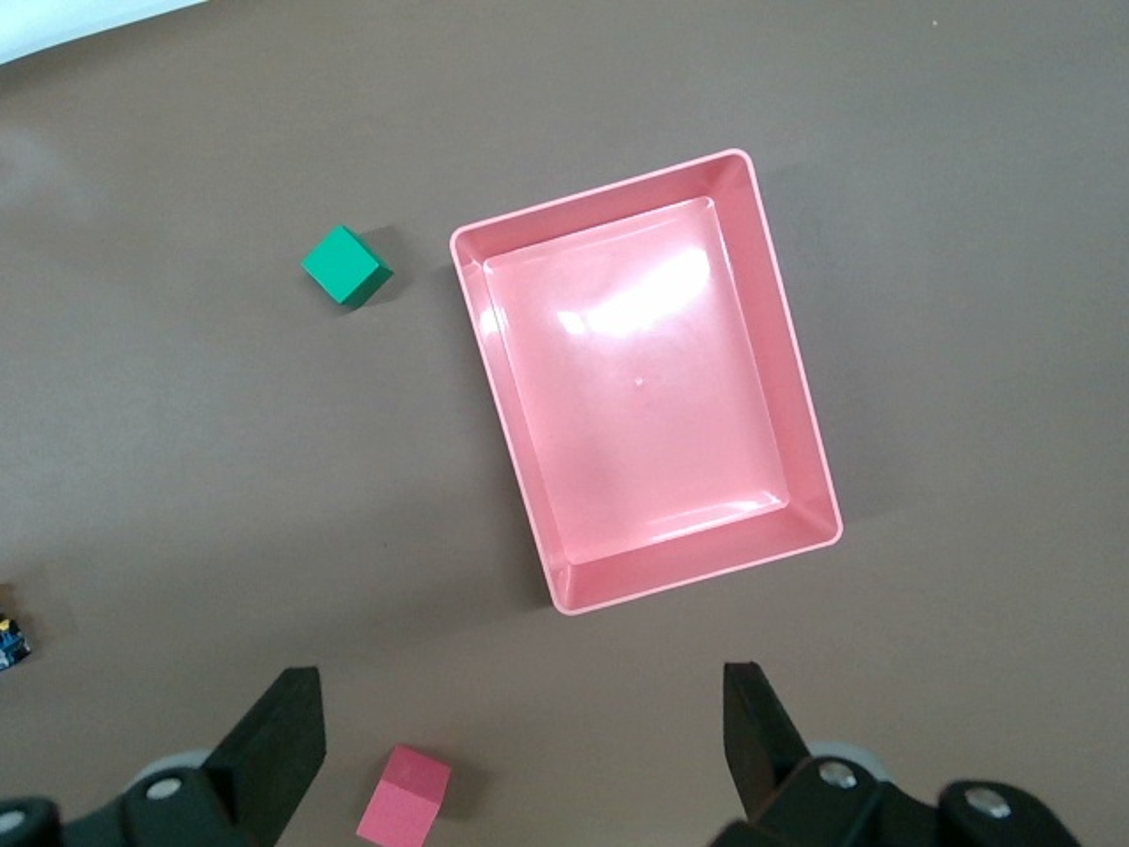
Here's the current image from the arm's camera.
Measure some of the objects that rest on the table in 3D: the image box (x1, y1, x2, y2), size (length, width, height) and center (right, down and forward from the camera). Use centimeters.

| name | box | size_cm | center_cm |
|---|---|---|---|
| green cube | [302, 226, 393, 309] | [5.4, 5.1, 4.8] | [-18.8, -13.6, 60.3] |
| pink plastic tray | [452, 150, 841, 614] | [32.7, 25.1, 7.8] | [6.9, -3.2, 59.3] |

